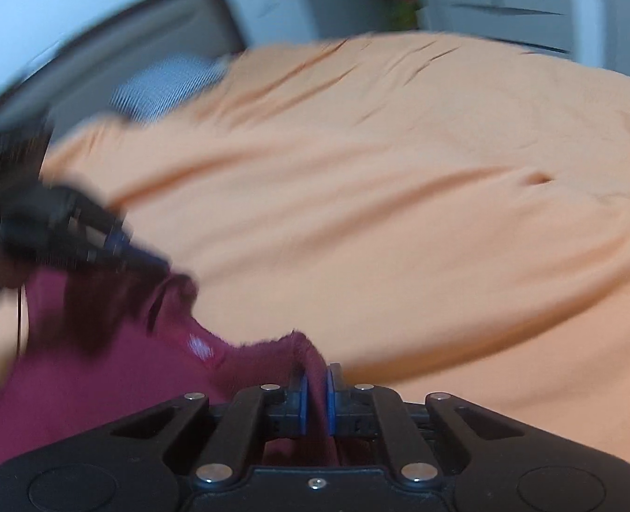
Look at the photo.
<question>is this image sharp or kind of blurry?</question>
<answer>it's fairly blurry, especially toward the background and on the left side.</answer>
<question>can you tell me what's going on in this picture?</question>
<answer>a gripper is holding a piece of maroon fabric over a bed with a peach-orange sheet, with another dark gripper-like device at the left.</answer>
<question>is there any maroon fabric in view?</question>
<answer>yes, there's maroon fabric at the lower left, reaching into the gripper.</answer>
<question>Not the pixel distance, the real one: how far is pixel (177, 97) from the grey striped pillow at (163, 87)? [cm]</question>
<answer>9.1</answer>
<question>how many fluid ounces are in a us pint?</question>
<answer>16 fluid ounces</answer>
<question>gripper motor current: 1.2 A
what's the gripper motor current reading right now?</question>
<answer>the gripper motor current is 1.2 A.</answer>
